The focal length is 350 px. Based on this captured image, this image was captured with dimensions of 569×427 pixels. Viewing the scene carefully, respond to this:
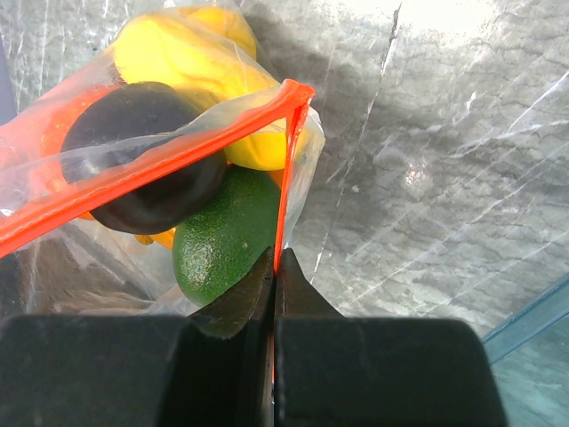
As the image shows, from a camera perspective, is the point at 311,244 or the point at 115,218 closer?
the point at 115,218

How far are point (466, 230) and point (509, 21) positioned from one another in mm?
115

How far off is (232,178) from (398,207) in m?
0.12

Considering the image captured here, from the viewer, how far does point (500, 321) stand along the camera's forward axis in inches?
8.79

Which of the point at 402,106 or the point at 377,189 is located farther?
the point at 377,189

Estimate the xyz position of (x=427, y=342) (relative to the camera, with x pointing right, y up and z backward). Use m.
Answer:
(0.013, -0.012, -0.032)

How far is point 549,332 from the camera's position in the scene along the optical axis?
0.21m

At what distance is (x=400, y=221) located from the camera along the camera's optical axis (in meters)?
0.24

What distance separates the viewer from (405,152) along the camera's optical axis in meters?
0.22

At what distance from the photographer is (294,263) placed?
120 millimetres

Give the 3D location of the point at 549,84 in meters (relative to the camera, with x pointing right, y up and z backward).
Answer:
(0.128, 0.062, -0.170)

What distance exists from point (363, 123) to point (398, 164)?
0.04 metres

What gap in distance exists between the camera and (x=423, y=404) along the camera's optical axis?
0.03m

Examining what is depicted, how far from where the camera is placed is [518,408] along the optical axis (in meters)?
0.24

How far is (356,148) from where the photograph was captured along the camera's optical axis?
9.34 inches

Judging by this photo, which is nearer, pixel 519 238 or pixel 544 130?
pixel 544 130

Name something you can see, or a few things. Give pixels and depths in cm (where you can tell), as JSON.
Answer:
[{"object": "yellow fruit", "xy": [190, 66], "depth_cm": 16.8}, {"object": "zipper strip", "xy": [287, 178]}]

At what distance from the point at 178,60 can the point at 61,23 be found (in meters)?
0.30
